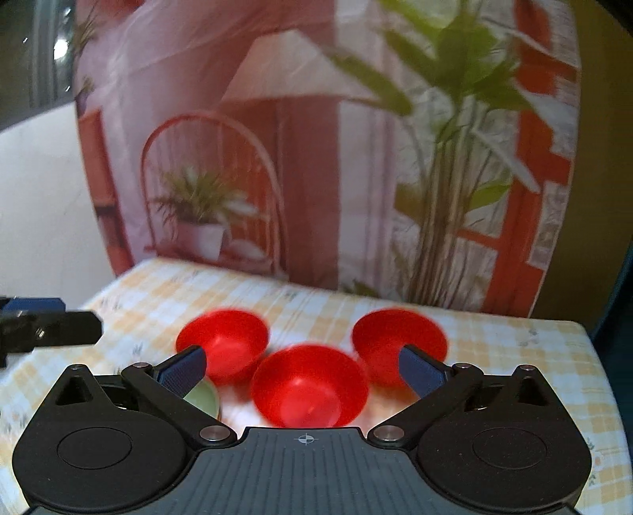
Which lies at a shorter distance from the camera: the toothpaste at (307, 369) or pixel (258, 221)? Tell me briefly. I can't spot any toothpaste.
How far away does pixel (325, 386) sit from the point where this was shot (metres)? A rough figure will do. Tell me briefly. I'd say 0.33 meters.
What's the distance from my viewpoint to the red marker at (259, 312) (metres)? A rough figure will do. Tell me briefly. I don't see the red marker anywhere in the frame.
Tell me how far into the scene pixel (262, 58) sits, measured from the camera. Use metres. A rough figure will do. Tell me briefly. Around 0.41 meters.
